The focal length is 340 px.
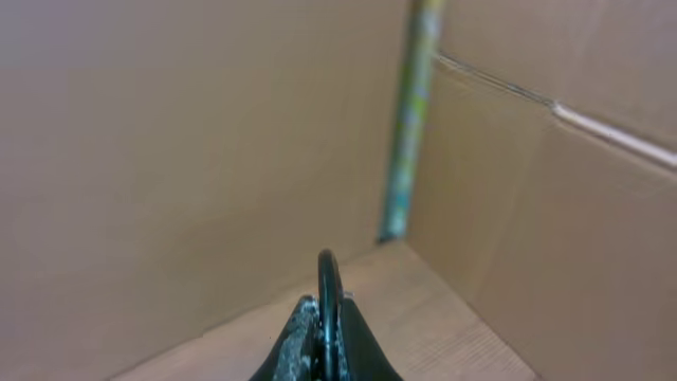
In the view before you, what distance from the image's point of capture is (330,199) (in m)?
0.63

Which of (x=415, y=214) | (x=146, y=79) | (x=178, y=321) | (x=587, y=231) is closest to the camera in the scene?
(x=146, y=79)

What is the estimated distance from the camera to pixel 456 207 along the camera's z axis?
625 mm

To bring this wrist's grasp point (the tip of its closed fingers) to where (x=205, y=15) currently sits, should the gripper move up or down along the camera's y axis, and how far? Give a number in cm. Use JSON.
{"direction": "up", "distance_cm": 22.3}

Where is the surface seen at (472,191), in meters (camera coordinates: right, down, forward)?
(0.230, 0.004, 0.575)

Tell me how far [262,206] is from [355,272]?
0.975 feet

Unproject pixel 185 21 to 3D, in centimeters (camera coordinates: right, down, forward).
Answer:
(-16.0, -17.8, 36.3)

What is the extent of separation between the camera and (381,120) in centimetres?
59.0

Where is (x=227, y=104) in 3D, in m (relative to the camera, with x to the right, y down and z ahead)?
(-0.137, -0.108, 0.435)

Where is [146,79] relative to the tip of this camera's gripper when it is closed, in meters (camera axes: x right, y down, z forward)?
(-0.207, -0.154, 0.279)

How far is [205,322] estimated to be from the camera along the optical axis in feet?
2.10

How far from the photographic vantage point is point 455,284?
2.317 ft

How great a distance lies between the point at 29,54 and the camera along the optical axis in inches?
12.36

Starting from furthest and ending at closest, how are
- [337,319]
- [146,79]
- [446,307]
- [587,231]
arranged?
[446,307] → [587,231] → [146,79] → [337,319]

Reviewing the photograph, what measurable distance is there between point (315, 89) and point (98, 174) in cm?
29.4

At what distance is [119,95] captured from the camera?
36.9 centimetres

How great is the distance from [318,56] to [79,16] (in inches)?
10.34

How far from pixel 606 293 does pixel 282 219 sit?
0.47 meters

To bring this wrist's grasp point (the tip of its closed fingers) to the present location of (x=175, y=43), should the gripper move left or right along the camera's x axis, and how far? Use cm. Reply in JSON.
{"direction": "left", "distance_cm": 17.4}

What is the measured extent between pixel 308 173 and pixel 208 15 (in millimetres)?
274

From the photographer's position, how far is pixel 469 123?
1.738 feet

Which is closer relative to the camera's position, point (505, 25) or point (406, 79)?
point (505, 25)

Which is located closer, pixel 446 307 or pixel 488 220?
pixel 488 220

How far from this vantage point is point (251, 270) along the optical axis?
0.63 meters

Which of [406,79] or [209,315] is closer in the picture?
[406,79]

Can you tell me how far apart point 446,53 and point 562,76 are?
0.18 meters

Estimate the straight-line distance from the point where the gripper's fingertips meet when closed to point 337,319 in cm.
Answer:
1.9
